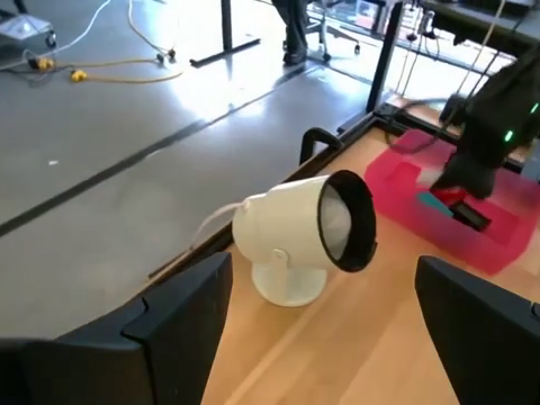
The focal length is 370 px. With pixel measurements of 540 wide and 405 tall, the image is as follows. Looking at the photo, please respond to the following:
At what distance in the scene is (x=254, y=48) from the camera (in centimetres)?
317.2

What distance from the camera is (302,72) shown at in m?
2.902

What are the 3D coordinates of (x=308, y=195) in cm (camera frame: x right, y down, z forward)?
(4.0, -0.7, 36.9)

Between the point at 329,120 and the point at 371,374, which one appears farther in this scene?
the point at 329,120

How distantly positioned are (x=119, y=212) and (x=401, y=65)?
2316 mm

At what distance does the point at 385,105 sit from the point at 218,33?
9.564 ft

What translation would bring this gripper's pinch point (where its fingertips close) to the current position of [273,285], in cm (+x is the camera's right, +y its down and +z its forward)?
(-1.0, 8.3, 34.7)

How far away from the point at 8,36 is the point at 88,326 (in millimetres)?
3421

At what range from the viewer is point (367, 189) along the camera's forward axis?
16.21 inches

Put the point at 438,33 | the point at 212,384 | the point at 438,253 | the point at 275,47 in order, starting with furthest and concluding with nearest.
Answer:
the point at 275,47, the point at 438,33, the point at 438,253, the point at 212,384

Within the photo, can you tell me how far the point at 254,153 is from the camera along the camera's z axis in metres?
2.103

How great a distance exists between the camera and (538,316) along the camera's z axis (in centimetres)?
6.4

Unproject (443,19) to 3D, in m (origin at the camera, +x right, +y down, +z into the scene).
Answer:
(0.500, -0.525, 1.017)

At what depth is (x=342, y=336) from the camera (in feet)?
1.464

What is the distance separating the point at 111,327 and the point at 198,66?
303.2 cm

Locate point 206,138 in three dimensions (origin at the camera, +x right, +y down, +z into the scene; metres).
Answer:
(-0.373, -0.375, 2.182)

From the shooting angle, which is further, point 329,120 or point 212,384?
point 329,120

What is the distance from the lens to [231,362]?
41.9 cm

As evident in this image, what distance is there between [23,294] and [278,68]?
2.312 m

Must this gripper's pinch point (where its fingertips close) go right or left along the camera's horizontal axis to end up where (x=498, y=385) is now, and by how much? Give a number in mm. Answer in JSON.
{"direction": "right", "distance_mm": 28}

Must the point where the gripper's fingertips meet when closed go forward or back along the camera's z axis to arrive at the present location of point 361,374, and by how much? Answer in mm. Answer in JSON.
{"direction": "forward", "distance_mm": 306}

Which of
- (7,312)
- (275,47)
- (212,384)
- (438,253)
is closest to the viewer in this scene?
(212,384)

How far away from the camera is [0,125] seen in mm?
2183

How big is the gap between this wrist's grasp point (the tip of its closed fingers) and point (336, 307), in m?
0.393

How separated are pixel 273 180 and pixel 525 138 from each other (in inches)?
61.03

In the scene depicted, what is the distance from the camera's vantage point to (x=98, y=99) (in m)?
2.444
